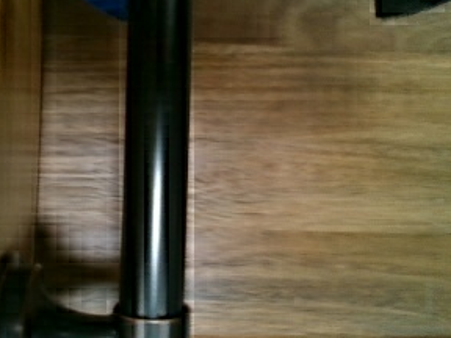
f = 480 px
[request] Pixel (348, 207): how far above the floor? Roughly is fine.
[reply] 0 cm
